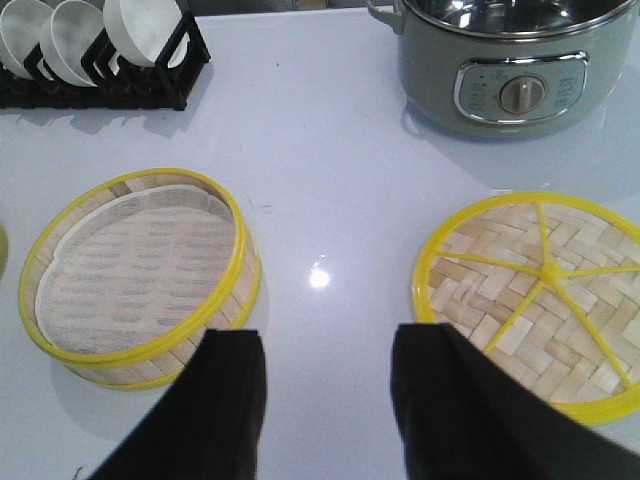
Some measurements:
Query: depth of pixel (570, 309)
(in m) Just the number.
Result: 0.399
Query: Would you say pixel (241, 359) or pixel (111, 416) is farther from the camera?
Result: pixel (111, 416)
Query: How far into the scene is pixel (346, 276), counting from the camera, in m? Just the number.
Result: 0.493
